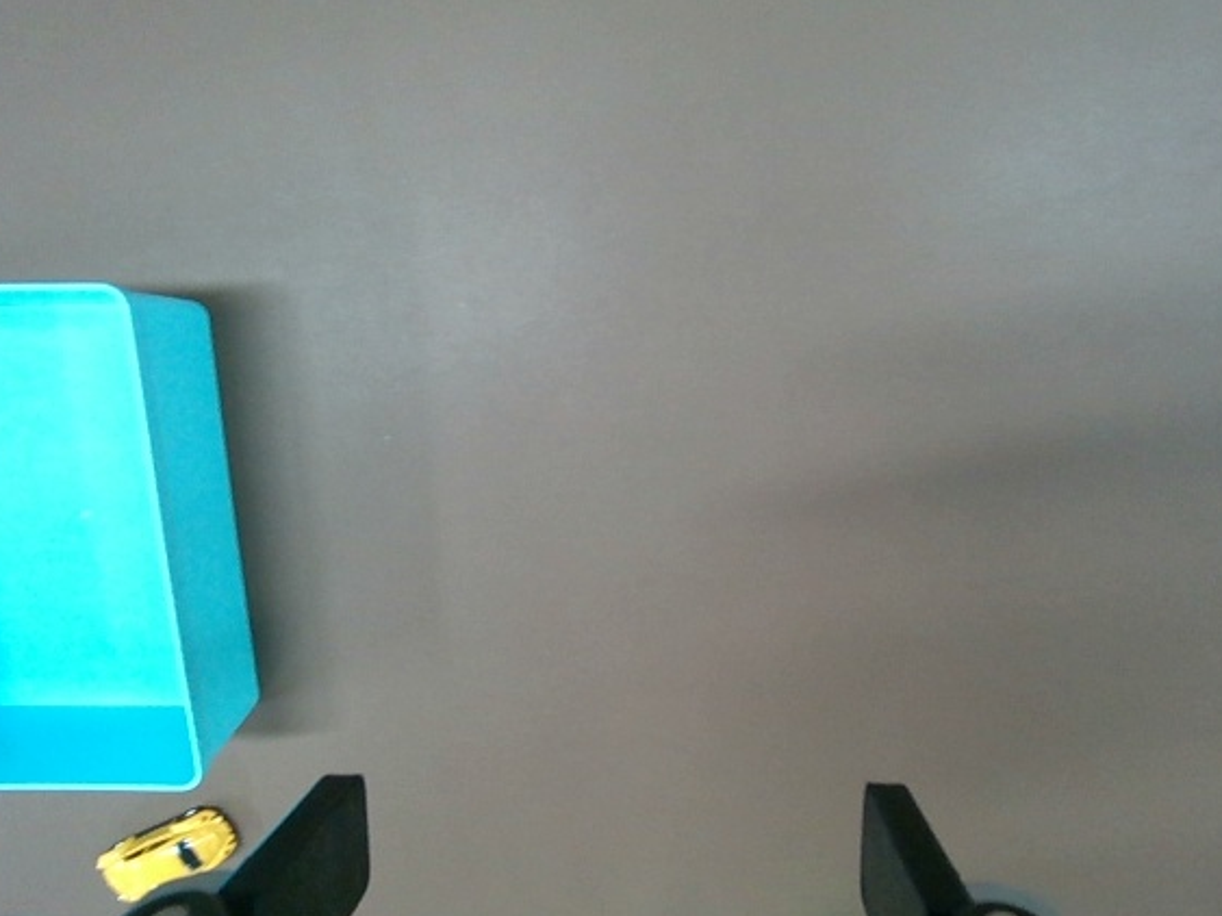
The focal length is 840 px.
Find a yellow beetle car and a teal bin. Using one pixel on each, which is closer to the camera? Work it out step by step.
Yellow beetle car: pixel (170, 854), depth: about 64.3 cm
Teal bin: pixel (218, 548), depth: about 57.6 cm
Compare the depths: 57.6 < 64.3
Closer to the camera: teal bin
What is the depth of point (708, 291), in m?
0.562
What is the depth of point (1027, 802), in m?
0.650
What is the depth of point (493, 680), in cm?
63.2
